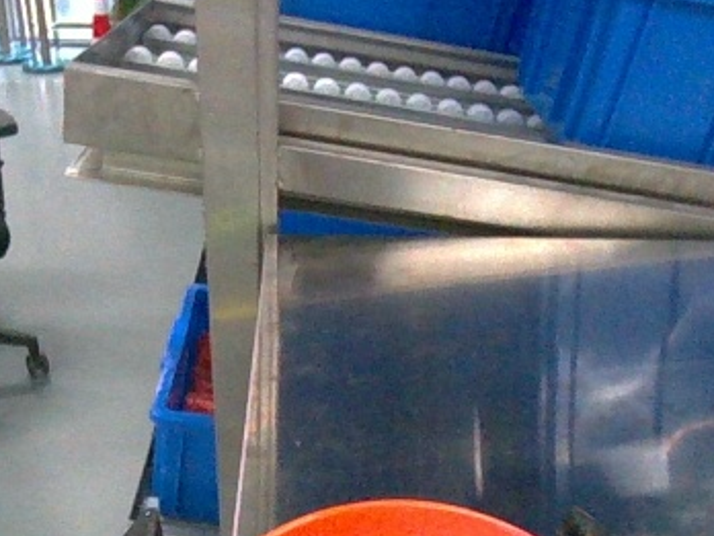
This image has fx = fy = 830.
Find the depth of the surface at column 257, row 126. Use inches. approximately 27.8 inches
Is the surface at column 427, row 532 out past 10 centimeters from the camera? no
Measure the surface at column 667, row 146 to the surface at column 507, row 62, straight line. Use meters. approximately 0.418 meters
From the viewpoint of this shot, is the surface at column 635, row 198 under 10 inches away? no
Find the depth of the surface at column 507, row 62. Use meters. approximately 1.214 meters
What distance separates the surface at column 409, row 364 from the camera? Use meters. approximately 0.554 meters
